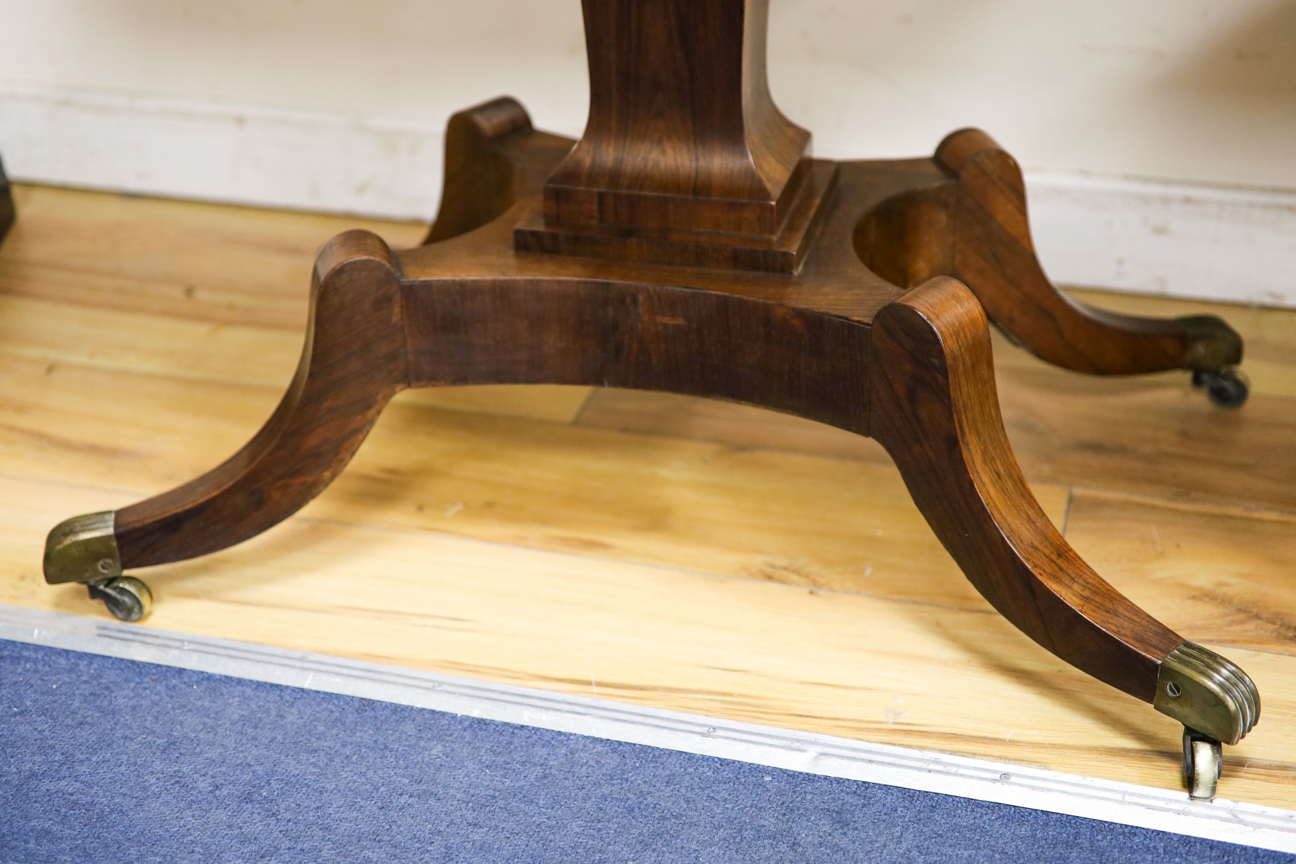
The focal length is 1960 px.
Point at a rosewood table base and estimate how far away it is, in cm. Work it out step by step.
Pixel: (743, 344)
Opposite edges: (62, 525), (1233, 398)
Span in the image = √((1233 − 62)² + (525 − 398)²) = 1178 px
Actual span ≈ 74.3 cm
Depth = focal length × actual span ÷ span in the image = 1960 × 74.3 ÷ 1178 = 123.6 cm
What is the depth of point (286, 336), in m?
1.65
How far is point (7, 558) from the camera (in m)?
1.32
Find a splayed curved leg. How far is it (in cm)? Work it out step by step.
Pixel: (1014, 526)
Opposite edges: (874, 320), (1220, 740)
Span in the image = √((1220 − 874)² + (740 − 320)²) = 544 px
Actual span ≈ 31.7 cm
Depth = focal length × actual span ÷ span in the image = 1960 × 31.7 ÷ 544 = 114.2 cm
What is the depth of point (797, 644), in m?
1.24
